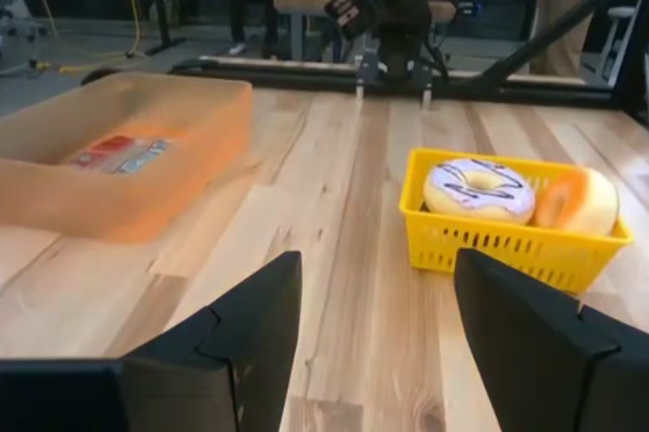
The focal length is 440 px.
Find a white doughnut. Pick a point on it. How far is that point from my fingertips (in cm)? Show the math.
Where the fingertips would meet: at (384, 268), depth ≈ 11.0 cm
White doughnut: at (474, 188), depth ≈ 32.7 cm
Ahead = object depth − fingertip depth = 32.7 − 11.0 = 21.7 cm
Right of the fingertips ≈ 8.7 cm
Down from the fingertips ≈ -2.2 cm
Distance = √(ahead² + right² + down²) = √(21.7² + 8.7² + (-2.2)²) = 23.5 cm
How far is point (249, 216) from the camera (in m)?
0.400
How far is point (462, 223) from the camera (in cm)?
29.6
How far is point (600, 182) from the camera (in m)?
0.311
